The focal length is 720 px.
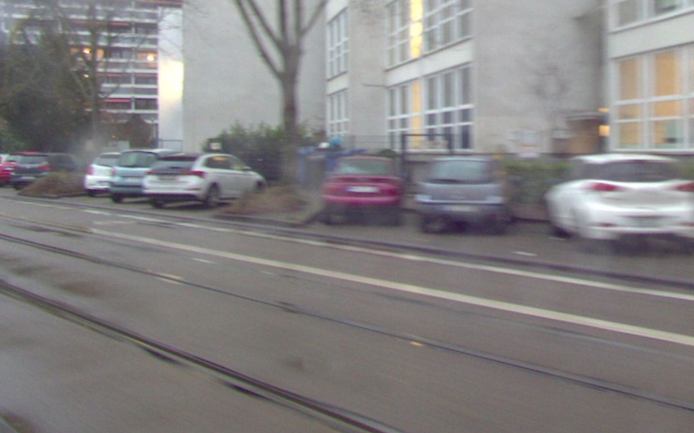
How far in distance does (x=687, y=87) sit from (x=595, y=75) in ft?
10.1

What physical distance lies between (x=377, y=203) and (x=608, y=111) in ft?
39.8

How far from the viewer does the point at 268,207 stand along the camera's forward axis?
17253mm

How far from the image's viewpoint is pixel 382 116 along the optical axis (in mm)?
32947

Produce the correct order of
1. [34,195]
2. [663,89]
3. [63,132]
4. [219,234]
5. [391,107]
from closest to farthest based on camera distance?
[219,234] < [663,89] < [34,195] < [391,107] < [63,132]

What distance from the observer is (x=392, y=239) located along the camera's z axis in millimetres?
12929

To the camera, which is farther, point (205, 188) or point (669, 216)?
point (205, 188)

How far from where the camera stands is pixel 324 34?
3924 cm

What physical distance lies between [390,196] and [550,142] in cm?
1043

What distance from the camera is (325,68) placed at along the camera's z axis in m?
39.4

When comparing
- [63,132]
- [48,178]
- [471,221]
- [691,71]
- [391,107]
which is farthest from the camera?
[63,132]

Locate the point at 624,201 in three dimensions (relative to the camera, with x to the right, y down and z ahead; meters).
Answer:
(3.91, -0.17, 9.72)

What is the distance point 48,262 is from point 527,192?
38.7ft

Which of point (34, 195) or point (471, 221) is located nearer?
point (471, 221)

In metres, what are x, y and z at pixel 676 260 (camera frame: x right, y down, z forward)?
(4.63, 0.64, 9.63)

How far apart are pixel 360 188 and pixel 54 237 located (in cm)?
555

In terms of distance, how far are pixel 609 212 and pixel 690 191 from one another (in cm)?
121

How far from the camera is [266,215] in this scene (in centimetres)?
1654

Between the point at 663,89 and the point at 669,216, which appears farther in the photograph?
the point at 663,89

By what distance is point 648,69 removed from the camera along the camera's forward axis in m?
19.4

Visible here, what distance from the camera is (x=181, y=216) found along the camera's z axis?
63.1 ft

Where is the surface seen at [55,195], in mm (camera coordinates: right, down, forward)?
(-9412, -794, 25736)

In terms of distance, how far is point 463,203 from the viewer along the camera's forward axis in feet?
41.6
